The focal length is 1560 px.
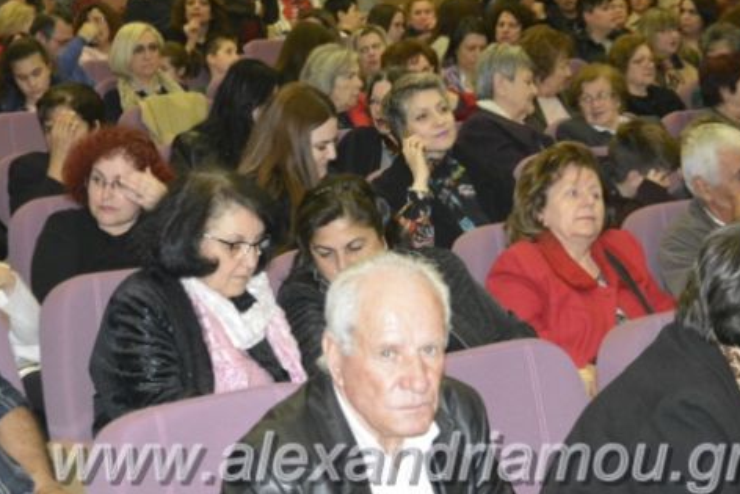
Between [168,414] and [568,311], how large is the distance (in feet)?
5.29

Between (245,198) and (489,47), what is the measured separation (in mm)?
2931

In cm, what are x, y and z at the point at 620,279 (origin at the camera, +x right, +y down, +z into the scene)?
(64, 8, 399)

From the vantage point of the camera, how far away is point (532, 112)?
21.2ft

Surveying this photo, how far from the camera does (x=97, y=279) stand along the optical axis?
11.1ft

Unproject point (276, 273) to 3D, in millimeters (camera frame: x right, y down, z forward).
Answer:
(-217, 62, 3636)

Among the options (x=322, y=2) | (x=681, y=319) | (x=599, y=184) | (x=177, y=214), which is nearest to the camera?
(x=681, y=319)

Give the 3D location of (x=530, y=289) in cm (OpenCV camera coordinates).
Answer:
(39, 10, 380)

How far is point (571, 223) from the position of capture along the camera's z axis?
3.81m

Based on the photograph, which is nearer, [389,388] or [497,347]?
[389,388]

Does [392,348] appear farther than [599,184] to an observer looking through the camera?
No

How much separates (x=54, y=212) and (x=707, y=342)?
2.10 meters

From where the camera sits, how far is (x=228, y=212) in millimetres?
3131

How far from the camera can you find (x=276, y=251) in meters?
3.80

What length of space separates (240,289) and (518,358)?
2.11 ft

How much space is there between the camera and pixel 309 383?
2.31 m

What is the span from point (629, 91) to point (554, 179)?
330cm

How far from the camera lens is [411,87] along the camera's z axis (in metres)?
4.88

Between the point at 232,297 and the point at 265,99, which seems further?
the point at 265,99

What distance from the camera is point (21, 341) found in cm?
385

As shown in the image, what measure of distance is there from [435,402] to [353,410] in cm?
13

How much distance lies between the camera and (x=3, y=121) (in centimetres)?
598

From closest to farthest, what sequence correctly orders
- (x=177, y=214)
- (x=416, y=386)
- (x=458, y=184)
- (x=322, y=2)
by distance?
(x=416, y=386), (x=177, y=214), (x=458, y=184), (x=322, y=2)
